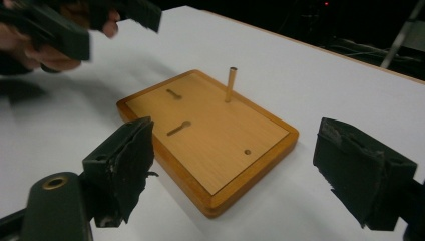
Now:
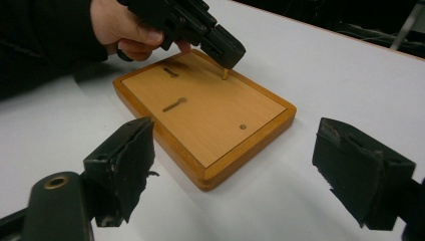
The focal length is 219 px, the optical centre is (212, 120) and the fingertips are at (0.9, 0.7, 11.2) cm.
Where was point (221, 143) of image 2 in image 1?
[227, 169]
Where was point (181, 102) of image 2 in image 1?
[186, 126]
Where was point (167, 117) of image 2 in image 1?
[172, 142]
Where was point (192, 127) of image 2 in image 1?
[197, 151]
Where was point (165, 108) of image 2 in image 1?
[170, 132]
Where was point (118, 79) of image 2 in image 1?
[122, 101]
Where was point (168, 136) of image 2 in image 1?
[174, 161]
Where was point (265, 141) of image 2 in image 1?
[269, 166]
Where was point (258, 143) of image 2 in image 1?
[263, 168]
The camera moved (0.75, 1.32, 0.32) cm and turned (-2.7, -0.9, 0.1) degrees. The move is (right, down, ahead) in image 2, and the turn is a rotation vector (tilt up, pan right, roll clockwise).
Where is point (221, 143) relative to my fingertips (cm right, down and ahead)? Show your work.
Same point in image 1: (227, 169)
Lens distortion: small
Without the rotation = (227, 169) rotated by (2.7, 0.9, -0.1) degrees = (230, 158)
Shift in y = 158 - 143 = 15 px
Pixels from centre = 158 - 120 = 38 px
Depth = (focal length * move down - pixels from centre * move ahead) / shift = (219 * 1.32 - 38 * 0.32) / 15 = (289.08 - 12.16) / 15 = 276.92 / 15 = 18.5 cm
Right of the camera = (x - centre x) * depth / focal length = (221 - 212) * 18.5 / 219 = 0.8 cm
Down from the camera = (y - centre y) * depth / focal length = (143 - 120) * 18.5 / 219 = 1.9 cm
From the fingertips = (right, down, depth) - fingertips = (0.8, 1.9, 18.5) - (0.9, 0.7, 11.2) = (-0.1, 1.2, 7.3) cm
Between the fingers? no
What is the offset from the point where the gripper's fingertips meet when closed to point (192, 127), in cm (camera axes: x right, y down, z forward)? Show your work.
Same point in image 1: (197, 151)
Lens distortion: small
Without the rotation = (197, 151) rotated by (2.7, 0.9, -0.1) degrees = (201, 141)
Shift in y = 141 - 127 = 14 px
Pixels from centre = 141 - 120 = 21 px
Depth = (focal length * move down - pixels from centre * move ahead) / shift = (219 * 1.32 - 21 * 0.32) / 14 = (289.08 - 6.72) / 14 = 282.36 / 14 = 20.2 cm
Right of the camera = (x - centre x) * depth / focal length = (192 - 212) * 20.2 / 219 = -1.8 cm
Down from the camera = (y - centre y) * depth / focal length = (127 - 120) * 20.2 / 219 = 0.6 cm
From the fingertips = (right, down, depth) - fingertips = (-1.8, 0.6, 20.2) - (0.9, 0.7, 11.2) = (-2.7, -0.1, 9.0) cm
Between the fingers? no
